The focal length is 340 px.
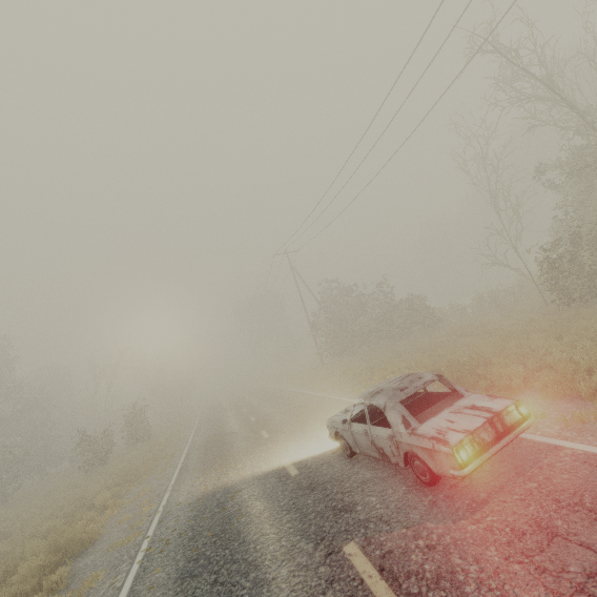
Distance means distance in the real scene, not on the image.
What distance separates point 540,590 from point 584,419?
12.9 feet

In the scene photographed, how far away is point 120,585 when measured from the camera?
687cm

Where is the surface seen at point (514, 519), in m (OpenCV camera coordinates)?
(2.57, 2.63, 4.00)

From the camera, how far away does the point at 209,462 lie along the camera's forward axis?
12.8m

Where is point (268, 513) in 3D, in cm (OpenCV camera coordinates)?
(-57, 420, 673)

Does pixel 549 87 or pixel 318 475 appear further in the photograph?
pixel 549 87

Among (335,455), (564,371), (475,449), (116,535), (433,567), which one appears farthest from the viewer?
(116,535)

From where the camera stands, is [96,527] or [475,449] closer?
[475,449]

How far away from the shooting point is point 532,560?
3.37 metres

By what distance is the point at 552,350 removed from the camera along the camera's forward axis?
31.0ft

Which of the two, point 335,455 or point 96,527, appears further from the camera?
point 96,527

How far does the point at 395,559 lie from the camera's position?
4.13m

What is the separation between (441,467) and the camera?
4818 mm

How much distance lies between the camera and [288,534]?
5.68 metres

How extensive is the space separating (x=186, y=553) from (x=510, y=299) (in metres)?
23.6

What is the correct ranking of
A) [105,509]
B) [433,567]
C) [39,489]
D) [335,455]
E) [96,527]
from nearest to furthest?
[433,567] < [335,455] < [96,527] < [105,509] < [39,489]

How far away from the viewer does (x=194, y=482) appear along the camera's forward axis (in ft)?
36.1

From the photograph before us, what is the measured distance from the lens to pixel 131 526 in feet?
32.7

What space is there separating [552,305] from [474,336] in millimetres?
3857

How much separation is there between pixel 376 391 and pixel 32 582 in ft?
30.2

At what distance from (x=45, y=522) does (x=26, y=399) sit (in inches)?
844
